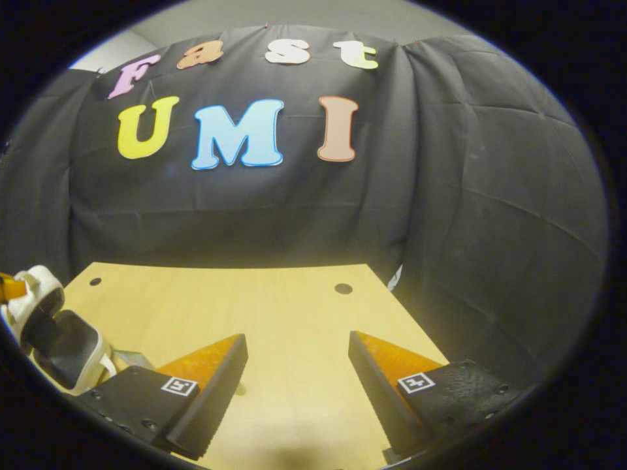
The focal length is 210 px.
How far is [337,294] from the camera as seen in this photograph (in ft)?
1.762

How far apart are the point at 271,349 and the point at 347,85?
3.527 feet

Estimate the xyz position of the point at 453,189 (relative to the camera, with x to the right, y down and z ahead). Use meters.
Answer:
(0.505, -0.186, 0.616)

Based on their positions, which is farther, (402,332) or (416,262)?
(416,262)

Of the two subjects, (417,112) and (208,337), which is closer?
(208,337)

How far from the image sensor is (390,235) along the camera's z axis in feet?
2.787

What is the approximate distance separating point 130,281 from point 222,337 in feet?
1.366

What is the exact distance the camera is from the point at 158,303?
1.333 feet

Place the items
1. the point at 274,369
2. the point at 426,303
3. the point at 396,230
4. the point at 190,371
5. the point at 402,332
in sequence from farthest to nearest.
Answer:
the point at 396,230, the point at 426,303, the point at 402,332, the point at 274,369, the point at 190,371

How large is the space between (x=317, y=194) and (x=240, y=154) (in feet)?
1.122

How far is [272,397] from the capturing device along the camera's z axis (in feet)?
0.750

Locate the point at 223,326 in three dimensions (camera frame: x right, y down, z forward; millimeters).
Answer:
(-190, 222, 380)

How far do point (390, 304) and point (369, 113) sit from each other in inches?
32.63

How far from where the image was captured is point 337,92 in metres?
0.691

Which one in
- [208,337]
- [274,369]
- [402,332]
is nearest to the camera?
[274,369]

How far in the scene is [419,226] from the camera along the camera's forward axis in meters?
0.765

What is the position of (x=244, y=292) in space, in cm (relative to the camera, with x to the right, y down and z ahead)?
(-18.1, 17.2, 51.5)

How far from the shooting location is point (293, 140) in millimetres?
713

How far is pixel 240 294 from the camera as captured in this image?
0.505 metres

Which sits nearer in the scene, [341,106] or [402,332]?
[402,332]

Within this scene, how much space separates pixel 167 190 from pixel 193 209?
0.152 meters

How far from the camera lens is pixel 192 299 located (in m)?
0.450

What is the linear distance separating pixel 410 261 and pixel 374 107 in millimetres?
770
